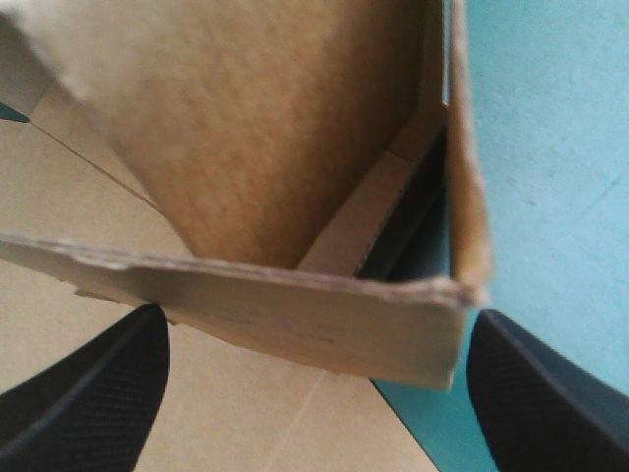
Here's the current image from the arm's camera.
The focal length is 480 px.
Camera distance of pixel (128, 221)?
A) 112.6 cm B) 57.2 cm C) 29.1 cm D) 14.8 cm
C
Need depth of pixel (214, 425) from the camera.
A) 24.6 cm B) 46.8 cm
A
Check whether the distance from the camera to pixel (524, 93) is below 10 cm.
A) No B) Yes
A
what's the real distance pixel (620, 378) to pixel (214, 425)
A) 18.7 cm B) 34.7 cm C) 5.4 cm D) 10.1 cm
A
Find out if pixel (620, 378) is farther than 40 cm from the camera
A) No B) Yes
A
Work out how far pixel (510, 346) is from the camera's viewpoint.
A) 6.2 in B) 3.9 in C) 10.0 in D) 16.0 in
B
